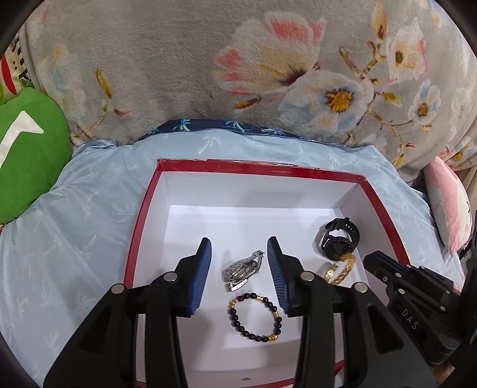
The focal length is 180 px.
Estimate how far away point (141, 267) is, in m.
0.149
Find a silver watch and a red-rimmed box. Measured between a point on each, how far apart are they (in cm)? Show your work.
Silver watch: pixel (243, 270), depth ≈ 21.4 cm
Red-rimmed box: pixel (262, 168), depth ≈ 23.8 cm
Gap across the image ≈ 13.1 cm
Depth gap = 23.8 - 21.4 = 2.4 cm
Total distance = √(gap across the image² + depth gap²) = √(13.1² + 2.4²) = 13.3 cm
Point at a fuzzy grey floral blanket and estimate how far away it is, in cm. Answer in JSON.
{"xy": [238, 66], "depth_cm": 25.5}
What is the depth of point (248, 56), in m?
0.239
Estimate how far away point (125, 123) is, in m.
0.319
